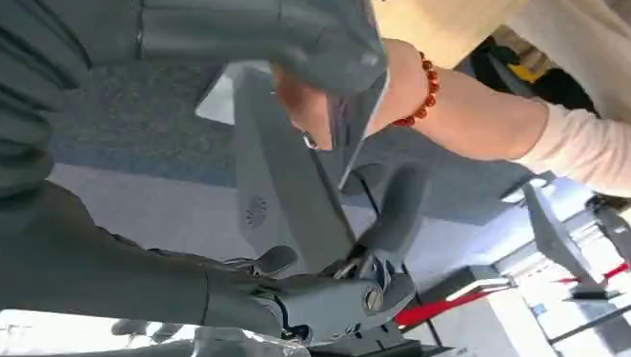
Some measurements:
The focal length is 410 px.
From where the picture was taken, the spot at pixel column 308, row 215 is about 1.15 m away.
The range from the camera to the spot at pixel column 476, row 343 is 4.45 m.
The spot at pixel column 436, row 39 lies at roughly 0.51 m from the camera.
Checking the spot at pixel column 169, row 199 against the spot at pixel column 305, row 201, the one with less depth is the spot at pixel column 305, row 201.
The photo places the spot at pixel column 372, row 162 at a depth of 2.18 m.
